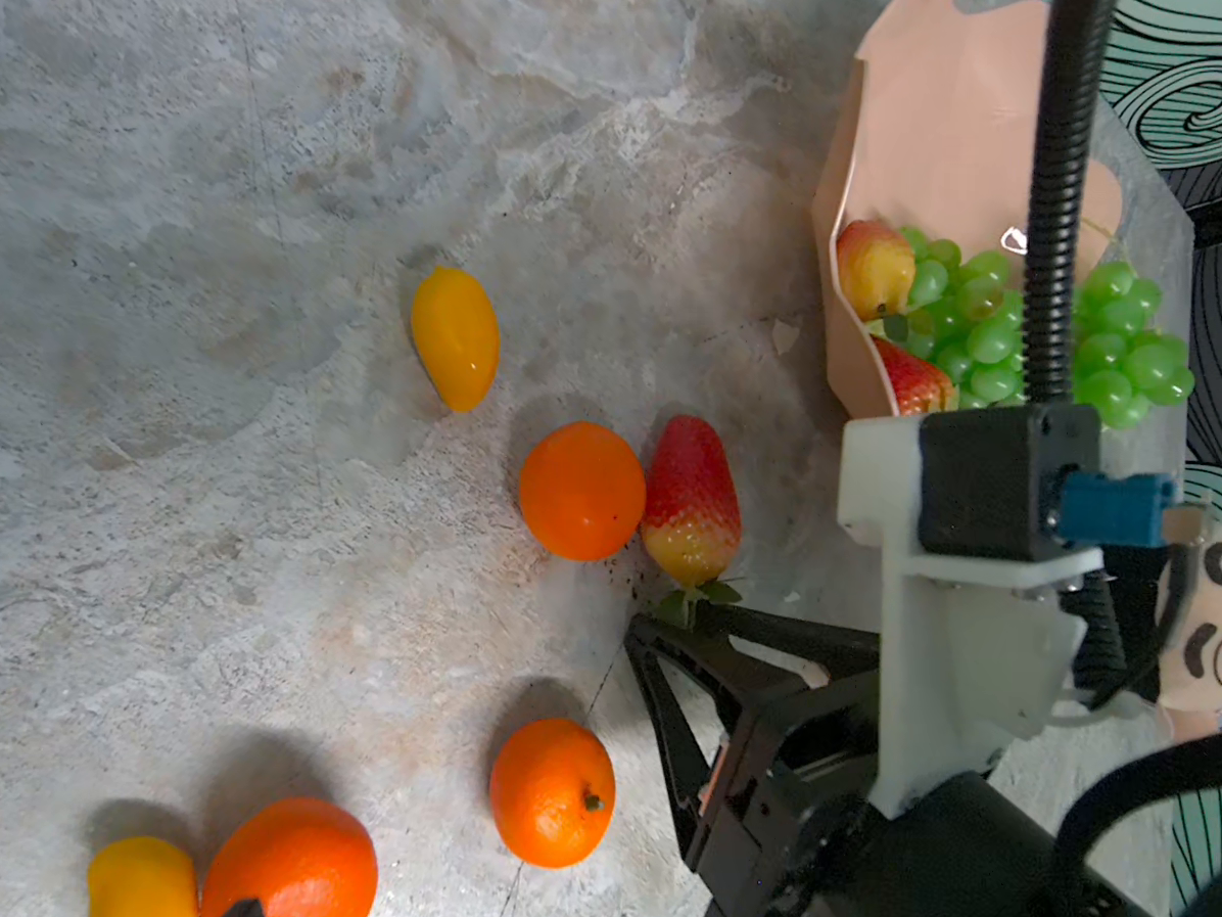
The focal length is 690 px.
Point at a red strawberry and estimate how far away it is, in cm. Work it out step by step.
Location: (693, 530)
Edge pixels: (683, 586), (705, 422)
Size in pixels = √((705 − 683)² + (586 − 422)²) = 165 px
True size ≈ 5.9 cm
Distance from the camera = focal length × true size / size in pixels = 690 × 5.9 / 165 = 24.7 cm
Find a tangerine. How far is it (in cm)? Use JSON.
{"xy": [298, 862], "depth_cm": 16.7}
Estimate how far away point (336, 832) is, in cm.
17.5
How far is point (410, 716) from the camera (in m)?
0.213
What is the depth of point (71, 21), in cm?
16.8
